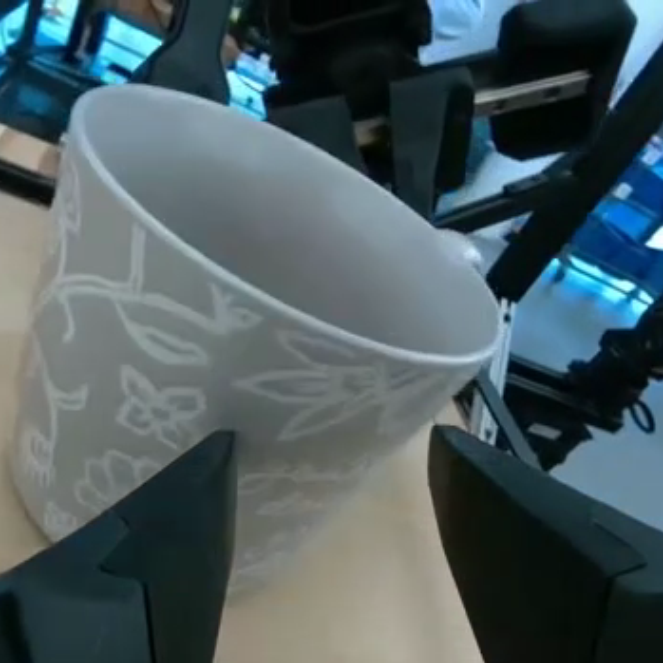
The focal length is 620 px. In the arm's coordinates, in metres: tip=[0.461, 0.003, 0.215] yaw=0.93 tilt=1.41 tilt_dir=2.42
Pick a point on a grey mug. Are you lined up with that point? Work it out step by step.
Grey mug: pixel (249, 361)
Spot straight below the gripper: (330, 455)
Error right in the picture: about -0.021 m
Error up in the picture: about 0.002 m
Picture right, in the arm's axes = (cos(yaw), sin(yaw)) = (cos(0.93), sin(0.93)) = (0.598, 0.802)
Picture up, in the arm's axes = (-sin(yaw), cos(yaw)) = (-0.802, 0.598)
Move = error right * picture right + error up * picture up = -0.021 * (0.598, 0.802) + 0.002 * (-0.802, 0.598) = (-0.014, -0.016) m
New position = tip + move = (0.461, 0.003) + (-0.014, -0.016) = (0.447, -0.013) m
Distance to move = sqrt((-0.014)^2 + (-0.016)^2) = 0.021 m
Lined up (within 0.02 m)? 0.021 >= 0.02, so no
